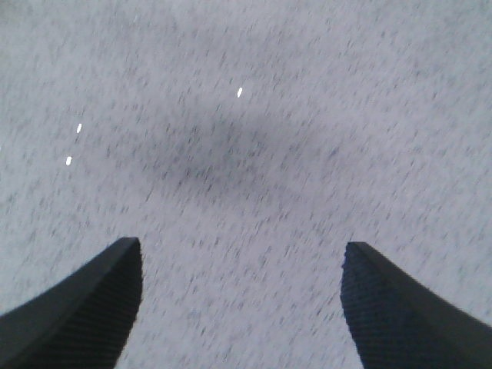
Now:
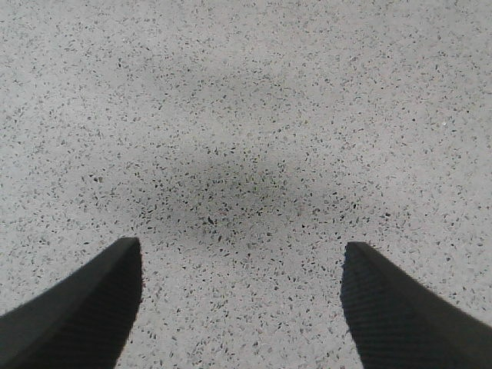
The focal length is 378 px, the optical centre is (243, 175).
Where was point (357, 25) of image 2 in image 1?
[338, 116]
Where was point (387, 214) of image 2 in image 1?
hidden
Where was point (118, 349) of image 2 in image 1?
on the gripper
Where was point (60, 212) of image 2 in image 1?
hidden
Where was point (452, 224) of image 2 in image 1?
hidden
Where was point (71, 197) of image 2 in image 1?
hidden
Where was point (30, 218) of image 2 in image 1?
hidden
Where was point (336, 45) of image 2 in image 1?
[316, 137]
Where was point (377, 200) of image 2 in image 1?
hidden
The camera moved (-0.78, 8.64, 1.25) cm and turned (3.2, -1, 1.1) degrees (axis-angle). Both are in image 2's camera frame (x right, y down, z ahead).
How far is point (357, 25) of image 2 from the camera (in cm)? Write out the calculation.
Same point in image 1: (338, 116)
Lens distortion: small
Corrected for the turn = (338, 116) rotated by (-3.2, 1, -1.1) degrees = (343, 135)
Shift in y = 135 - 25 = 110 px
Pixels from centre = 135 - 175 = -40 px
Depth = (focal length × move down - pixels from centre × move ahead) / shift = (378 × 8.64 - (-40) × 1.25) / 110 = (3265.92 - (-50)) / 110 = 3315.92 / 110 = 30.1 cm
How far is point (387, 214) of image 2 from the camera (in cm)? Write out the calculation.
Same point in image 1: hidden, so can't triangulate
Depth by eye ≈ 25.5 cm
